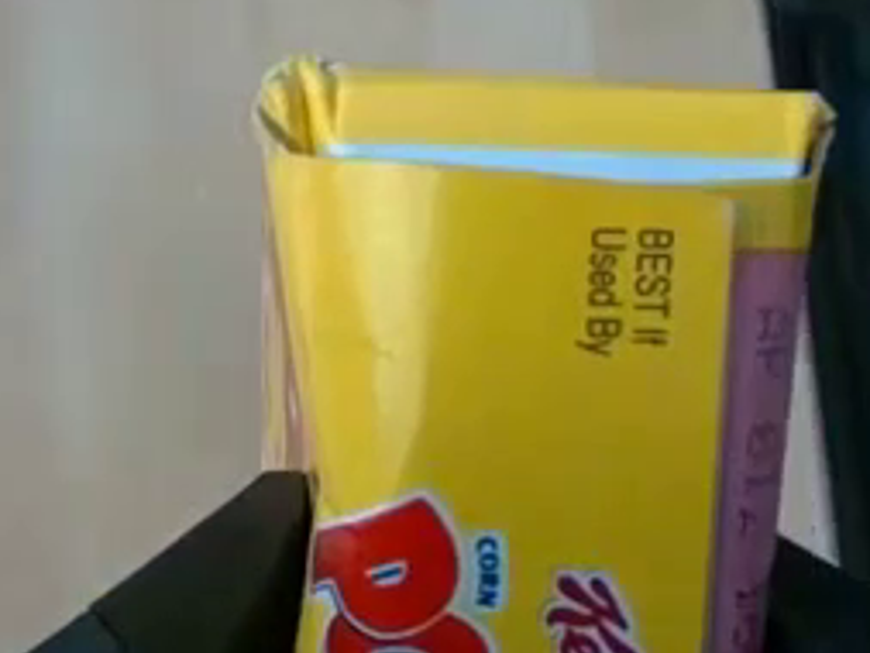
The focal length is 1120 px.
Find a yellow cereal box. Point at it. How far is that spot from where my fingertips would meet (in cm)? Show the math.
Where the fingertips would meet: at (482, 528), depth ≈ 11.0 cm
Yellow cereal box: at (545, 231), depth ≈ 6.3 cm
Forward = object depth - fingertip depth = 6.3 - 11.0 = -4.7 cm
Right of the fingertips ≈ -0.1 cm
Down from the fingertips ≈ -2.5 cm
Straight-line distance = √(forward² + right² + down²) = √((-4.7)² + (-0.1)² + (-2.5)²) = 5.3 cm
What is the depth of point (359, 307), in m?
0.07
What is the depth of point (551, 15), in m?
0.29
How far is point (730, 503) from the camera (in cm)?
6.5
